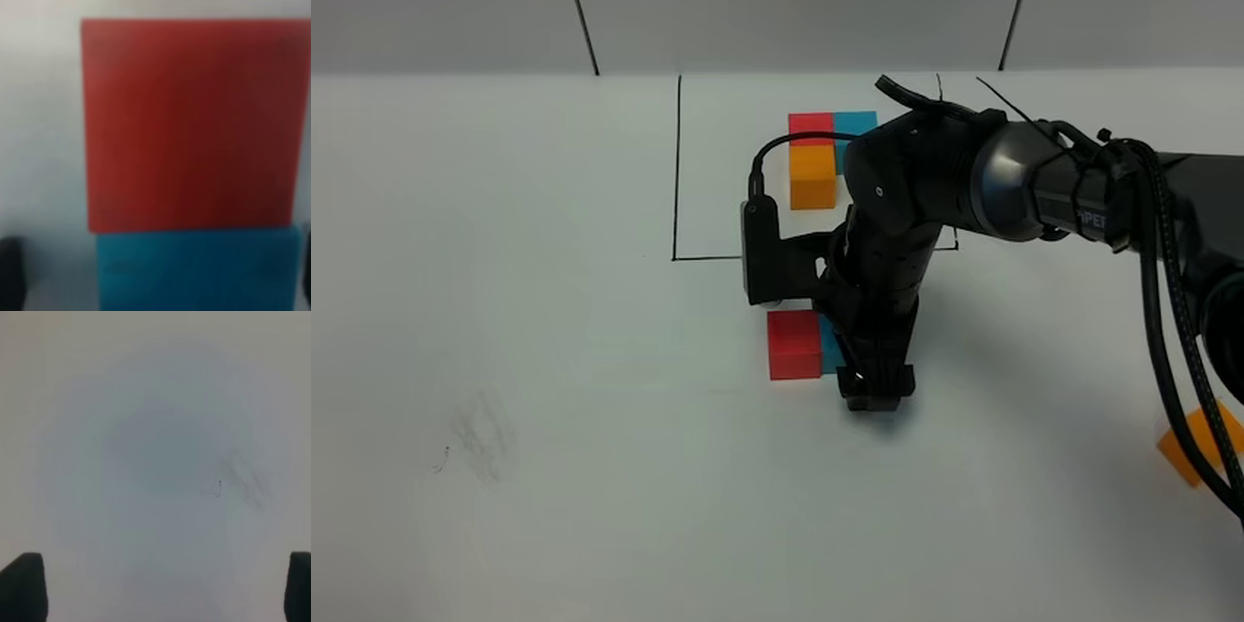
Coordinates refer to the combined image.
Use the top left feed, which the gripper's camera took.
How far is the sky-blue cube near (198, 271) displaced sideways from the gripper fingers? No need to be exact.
right: 10 millimeters
